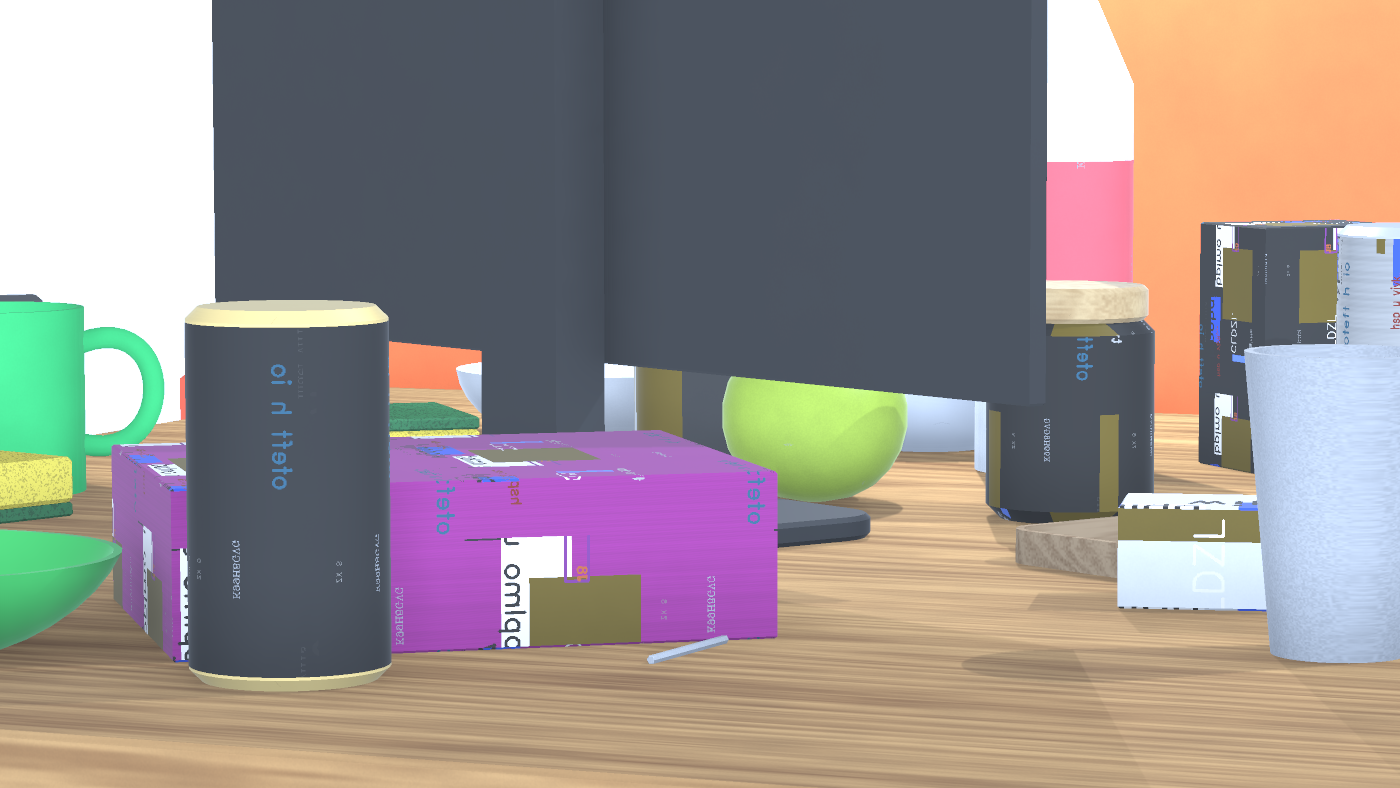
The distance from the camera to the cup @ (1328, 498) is 1.38 m.
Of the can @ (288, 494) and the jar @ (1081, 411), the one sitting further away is the jar.
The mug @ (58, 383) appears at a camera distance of 1.91 m.
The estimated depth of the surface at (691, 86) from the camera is 1.70 m.
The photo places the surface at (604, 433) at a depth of 1.59 m.
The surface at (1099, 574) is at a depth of 1.62 m.
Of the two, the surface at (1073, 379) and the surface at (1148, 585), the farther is the surface at (1073, 379).
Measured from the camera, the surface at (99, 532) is 1.77 m away.
